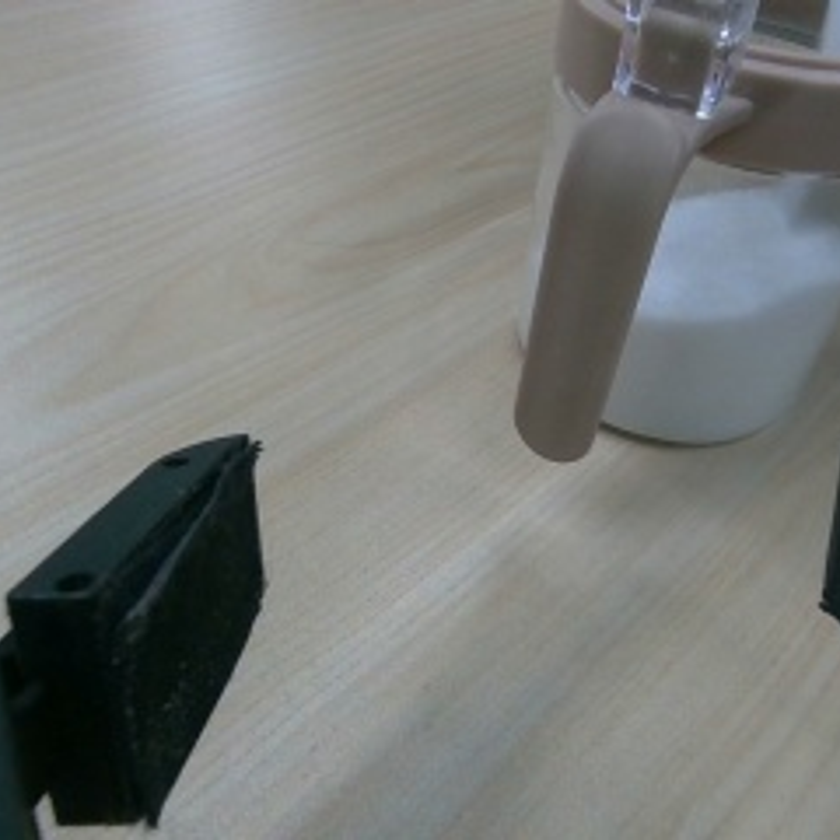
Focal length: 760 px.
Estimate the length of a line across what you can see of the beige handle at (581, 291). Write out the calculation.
True size: about 6.4 cm
Opposite edges: (518, 425), (668, 109)
Size in pixels = sqrt((668 - 518)^2 + (425 - 109)^2) = 350 px
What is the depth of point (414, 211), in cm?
25.6
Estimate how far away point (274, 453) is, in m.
0.180
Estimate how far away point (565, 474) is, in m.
0.183
